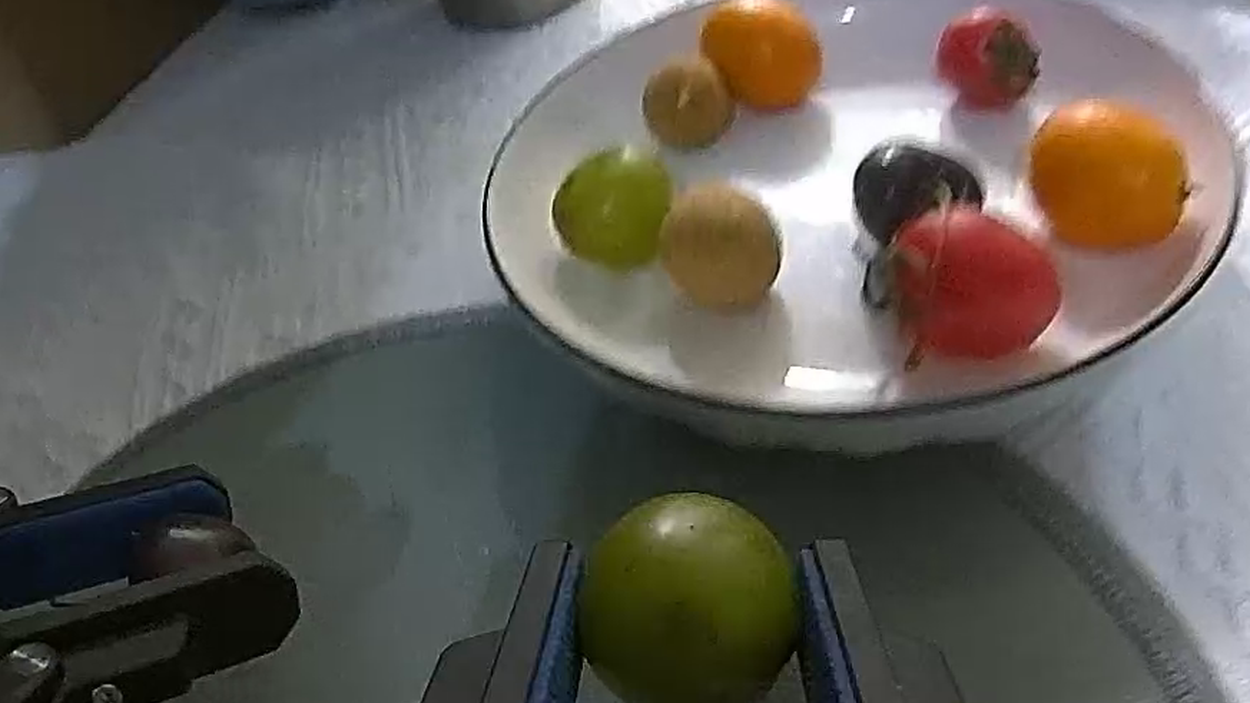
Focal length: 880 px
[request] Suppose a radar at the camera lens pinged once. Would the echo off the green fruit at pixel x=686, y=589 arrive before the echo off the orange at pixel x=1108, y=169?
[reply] yes
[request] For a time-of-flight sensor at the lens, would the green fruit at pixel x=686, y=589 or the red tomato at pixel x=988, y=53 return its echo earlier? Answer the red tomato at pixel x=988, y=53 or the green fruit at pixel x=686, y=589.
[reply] the green fruit
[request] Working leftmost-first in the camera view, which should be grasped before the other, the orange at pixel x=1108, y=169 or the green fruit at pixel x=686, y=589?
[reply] the green fruit
